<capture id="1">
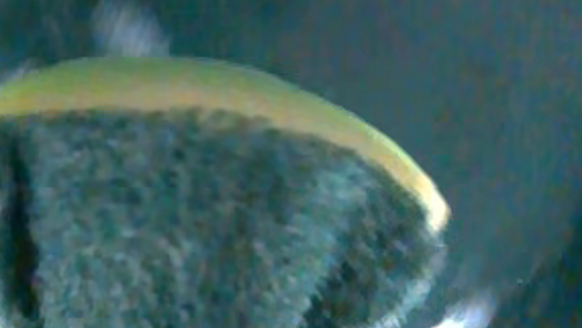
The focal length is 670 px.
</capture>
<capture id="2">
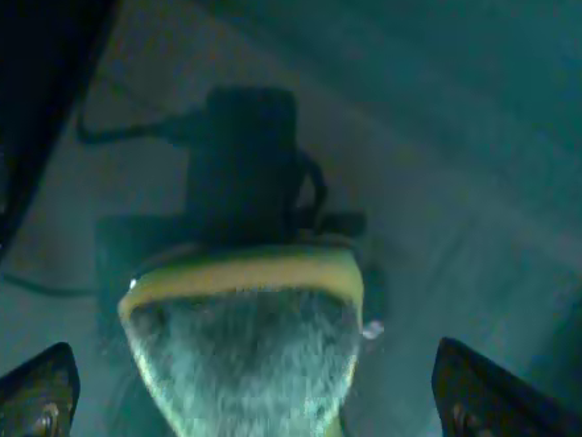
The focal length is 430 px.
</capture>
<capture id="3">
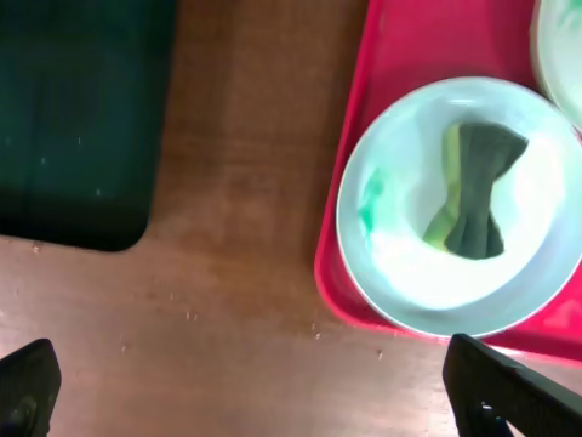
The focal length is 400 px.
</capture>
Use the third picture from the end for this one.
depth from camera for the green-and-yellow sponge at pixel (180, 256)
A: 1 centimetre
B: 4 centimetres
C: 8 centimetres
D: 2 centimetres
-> C
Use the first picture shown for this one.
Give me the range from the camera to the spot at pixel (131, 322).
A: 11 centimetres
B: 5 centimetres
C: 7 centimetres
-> C
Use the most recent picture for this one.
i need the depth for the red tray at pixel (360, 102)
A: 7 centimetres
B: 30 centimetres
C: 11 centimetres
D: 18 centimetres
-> B
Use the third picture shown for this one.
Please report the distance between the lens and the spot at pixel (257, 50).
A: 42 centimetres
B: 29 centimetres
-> B
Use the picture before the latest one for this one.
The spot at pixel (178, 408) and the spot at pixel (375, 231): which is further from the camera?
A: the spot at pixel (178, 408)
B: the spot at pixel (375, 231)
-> B
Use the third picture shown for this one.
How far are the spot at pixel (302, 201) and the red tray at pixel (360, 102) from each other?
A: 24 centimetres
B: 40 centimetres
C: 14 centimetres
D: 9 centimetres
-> D
